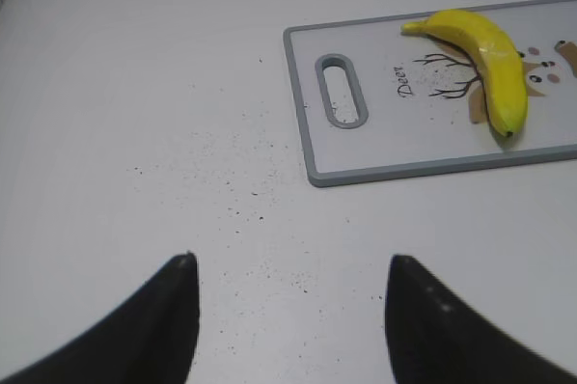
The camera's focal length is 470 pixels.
- gripper advance to level with the cutting board at (414, 121): 33.2 cm
- the cutting board at (414, 121) left/right from fingers: right 11.9 cm
